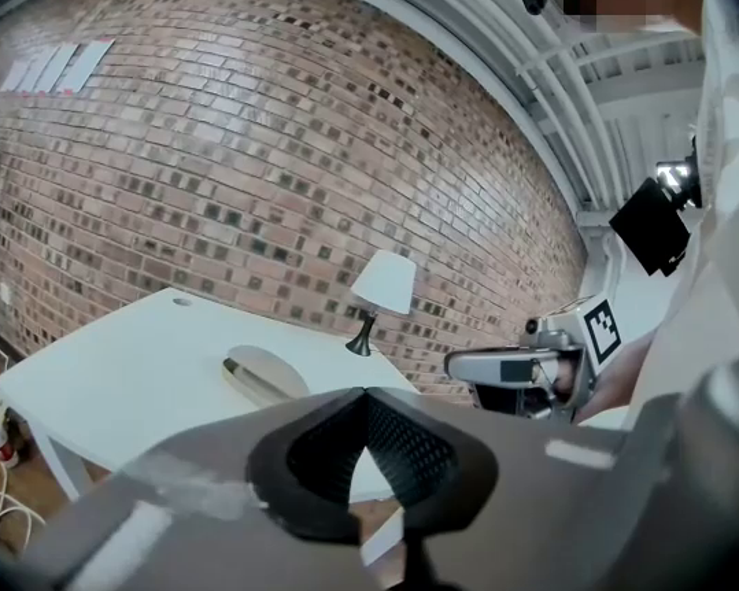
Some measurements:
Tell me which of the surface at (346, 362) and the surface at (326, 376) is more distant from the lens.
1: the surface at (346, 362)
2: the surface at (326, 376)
1
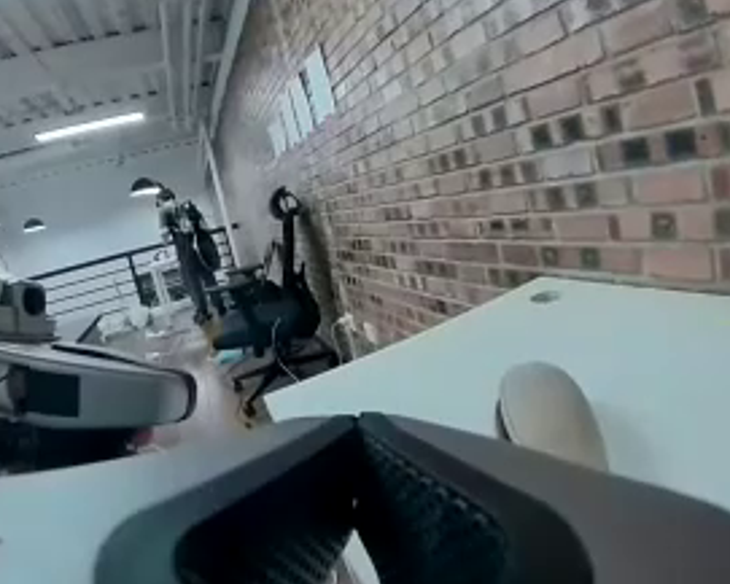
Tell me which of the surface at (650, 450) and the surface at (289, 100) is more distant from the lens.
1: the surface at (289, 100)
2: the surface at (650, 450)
1
